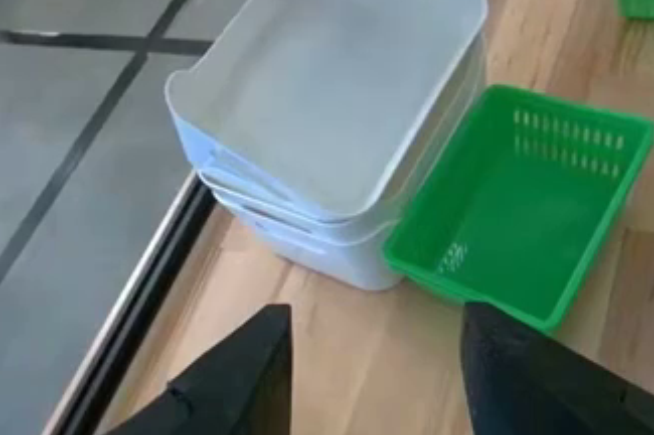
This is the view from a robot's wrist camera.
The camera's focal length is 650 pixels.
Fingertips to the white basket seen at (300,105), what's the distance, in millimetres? 346 millimetres
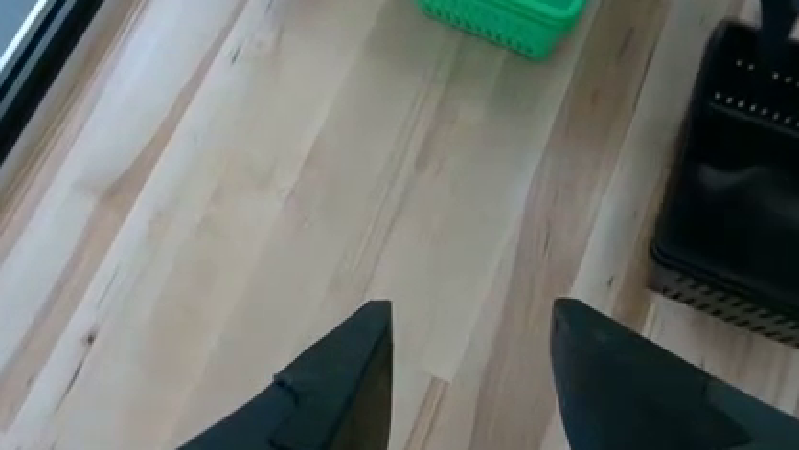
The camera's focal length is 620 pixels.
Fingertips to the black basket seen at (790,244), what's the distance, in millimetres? 316 millimetres
